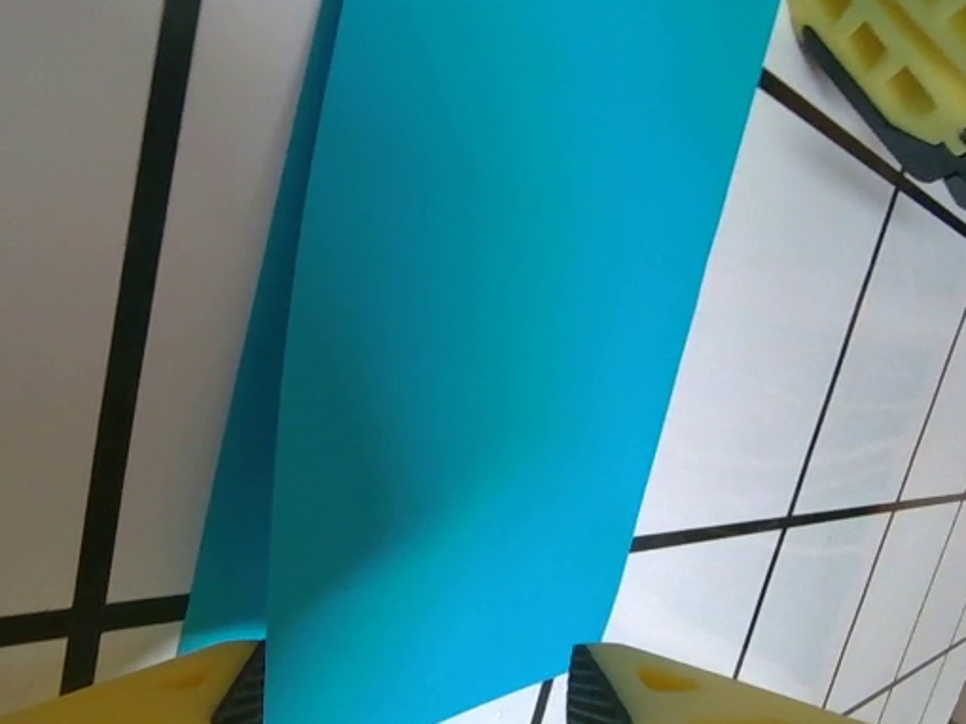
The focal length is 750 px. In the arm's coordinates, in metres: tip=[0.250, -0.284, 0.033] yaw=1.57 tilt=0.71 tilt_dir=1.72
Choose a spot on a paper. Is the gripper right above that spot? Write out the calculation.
Paper: at (493, 323)
Where the gripper would land: (316, 588)
Gap right in the image ≈ 0.035 m
Gap up in the image ≈ 0.035 m
Image right, in the arm's axes = (cos(yaw), sin(yaw)) = (cos(1.57), sin(1.57)) = (0.001, 1.000)
Image up, in the arm's axes = (-sin(yaw), cos(yaw)) = (-1.000, 0.001)
Move = gap right × image right + gap up × image up = 0.035 × (0.001, 1.000) + 0.035 × (-1.000, 0.001) = (-0.035, 0.035) m
Goal = tip + move = (0.250, -0.284) + (-0.035, 0.035) = (0.215, -0.249) m
Length of the move = √((-0.035)² + 0.035²) = 0.049 m
Lined up (within 0.02 m)? 0.049 ≥ 0.02, so no
